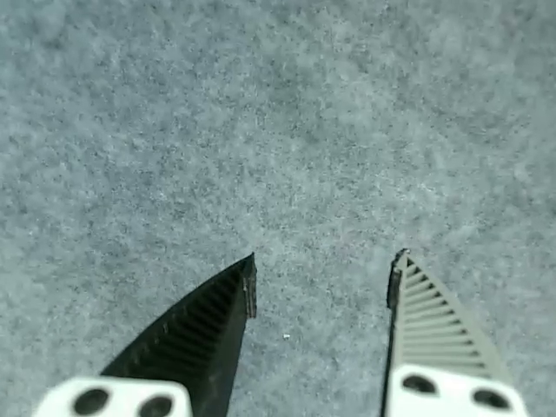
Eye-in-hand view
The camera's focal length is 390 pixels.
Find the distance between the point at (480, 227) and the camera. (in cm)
16.9 cm
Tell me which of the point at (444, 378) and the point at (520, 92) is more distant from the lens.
the point at (520, 92)
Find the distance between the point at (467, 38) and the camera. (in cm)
15.5 cm
